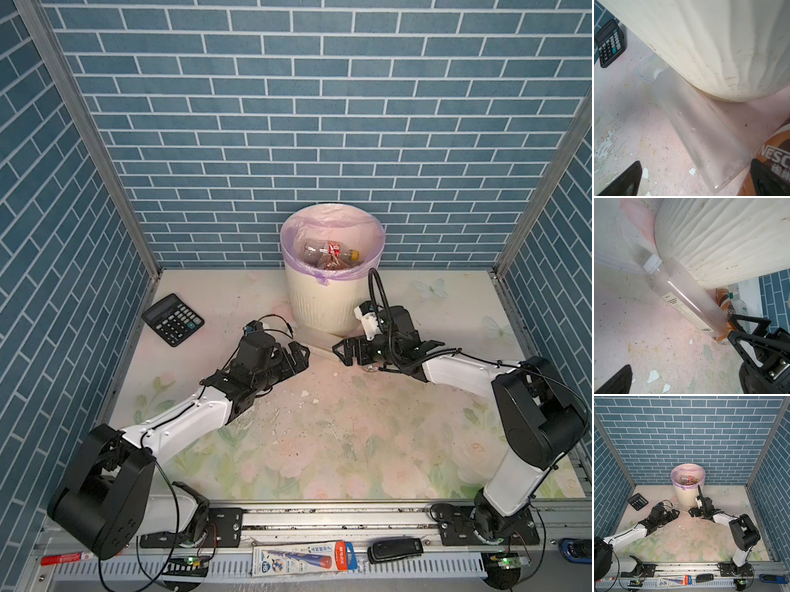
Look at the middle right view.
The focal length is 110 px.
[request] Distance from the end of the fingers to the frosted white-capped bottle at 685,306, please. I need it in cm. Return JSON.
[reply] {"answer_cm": 11.8}
